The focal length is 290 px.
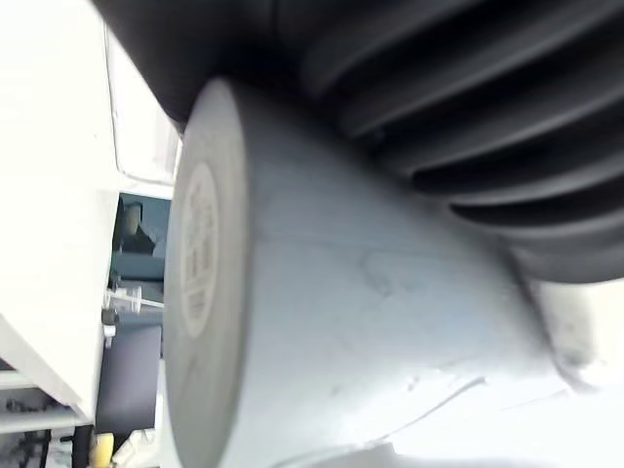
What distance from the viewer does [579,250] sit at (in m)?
0.064

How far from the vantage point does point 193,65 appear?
64 mm

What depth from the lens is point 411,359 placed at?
0.211 feet

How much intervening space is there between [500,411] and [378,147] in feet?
0.231

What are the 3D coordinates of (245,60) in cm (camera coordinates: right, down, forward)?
(-1.5, -3.7, 6.0)

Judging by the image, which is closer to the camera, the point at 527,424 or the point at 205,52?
the point at 205,52

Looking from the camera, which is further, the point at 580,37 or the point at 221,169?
the point at 221,169

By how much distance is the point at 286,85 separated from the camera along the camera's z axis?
61mm

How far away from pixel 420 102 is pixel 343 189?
0.021 meters

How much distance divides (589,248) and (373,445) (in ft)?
0.208

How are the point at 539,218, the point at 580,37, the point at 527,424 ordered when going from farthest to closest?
the point at 527,424
the point at 539,218
the point at 580,37

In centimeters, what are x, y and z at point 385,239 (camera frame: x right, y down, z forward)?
(1.4, 0.0, 6.3)

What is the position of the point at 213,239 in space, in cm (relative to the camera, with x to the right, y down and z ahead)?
(-2.3, 0.0, 6.3)

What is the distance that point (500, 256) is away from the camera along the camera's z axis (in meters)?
0.075

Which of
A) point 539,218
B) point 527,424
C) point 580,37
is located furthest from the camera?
point 527,424

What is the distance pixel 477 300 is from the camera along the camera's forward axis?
2.86 inches

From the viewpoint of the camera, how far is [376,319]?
0.199ft

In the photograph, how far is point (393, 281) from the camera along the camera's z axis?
2.47 inches

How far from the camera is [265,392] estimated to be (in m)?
0.052

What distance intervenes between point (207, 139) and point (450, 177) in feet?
0.181

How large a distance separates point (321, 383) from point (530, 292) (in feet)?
0.201

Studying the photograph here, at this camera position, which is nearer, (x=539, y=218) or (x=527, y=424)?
(x=539, y=218)

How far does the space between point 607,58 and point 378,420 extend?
0.244 feet
